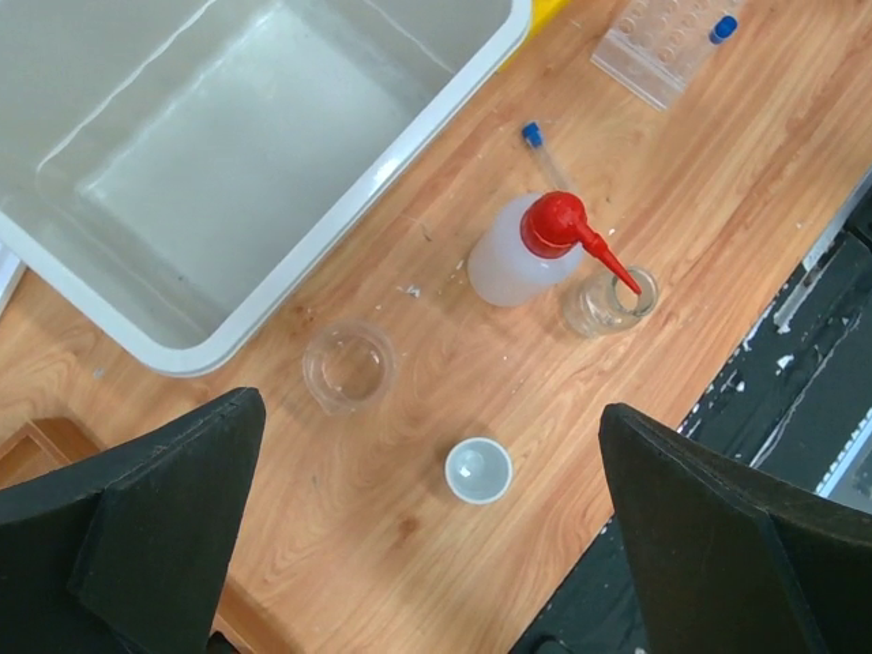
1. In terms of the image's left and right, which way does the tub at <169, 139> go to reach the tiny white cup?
right
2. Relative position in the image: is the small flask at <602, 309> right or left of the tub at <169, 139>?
right
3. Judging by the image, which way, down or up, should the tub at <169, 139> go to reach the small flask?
down
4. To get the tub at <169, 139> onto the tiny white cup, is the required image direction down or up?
down
